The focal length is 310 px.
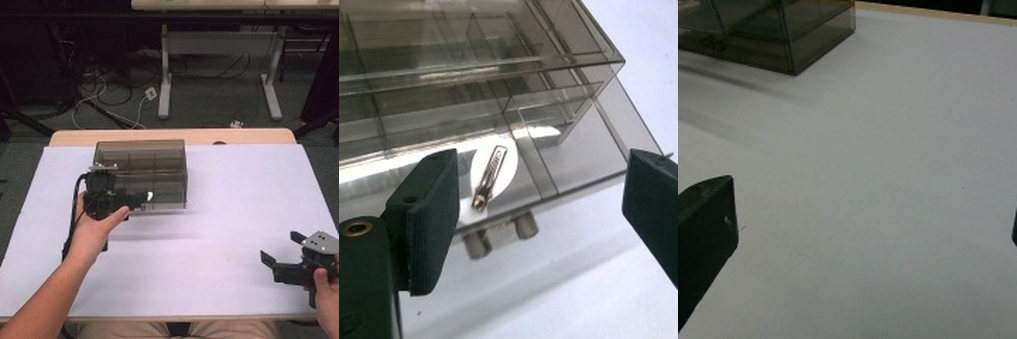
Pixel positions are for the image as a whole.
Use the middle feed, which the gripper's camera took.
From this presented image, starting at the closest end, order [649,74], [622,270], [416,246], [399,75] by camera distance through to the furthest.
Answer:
[416,246] → [399,75] → [622,270] → [649,74]

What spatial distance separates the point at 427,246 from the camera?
7.6cm

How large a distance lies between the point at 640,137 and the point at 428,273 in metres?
0.155

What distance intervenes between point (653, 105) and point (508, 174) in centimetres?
26.2

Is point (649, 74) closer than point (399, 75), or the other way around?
point (399, 75)

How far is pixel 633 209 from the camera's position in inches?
3.87

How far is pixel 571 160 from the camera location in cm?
27.9

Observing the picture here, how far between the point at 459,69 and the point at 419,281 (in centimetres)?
10.8

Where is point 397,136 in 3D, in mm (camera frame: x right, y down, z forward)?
(-58, -17, 163)

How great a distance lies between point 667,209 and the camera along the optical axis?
0.083m

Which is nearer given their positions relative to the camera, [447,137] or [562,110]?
[447,137]

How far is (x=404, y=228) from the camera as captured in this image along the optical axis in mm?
73

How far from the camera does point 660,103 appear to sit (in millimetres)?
358

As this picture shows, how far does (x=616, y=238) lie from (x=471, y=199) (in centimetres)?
15.2

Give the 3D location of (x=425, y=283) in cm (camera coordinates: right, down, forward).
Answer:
(-2.1, 2.8, 7.7)

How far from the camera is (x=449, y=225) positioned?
0.305ft

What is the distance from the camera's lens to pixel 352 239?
6.8cm
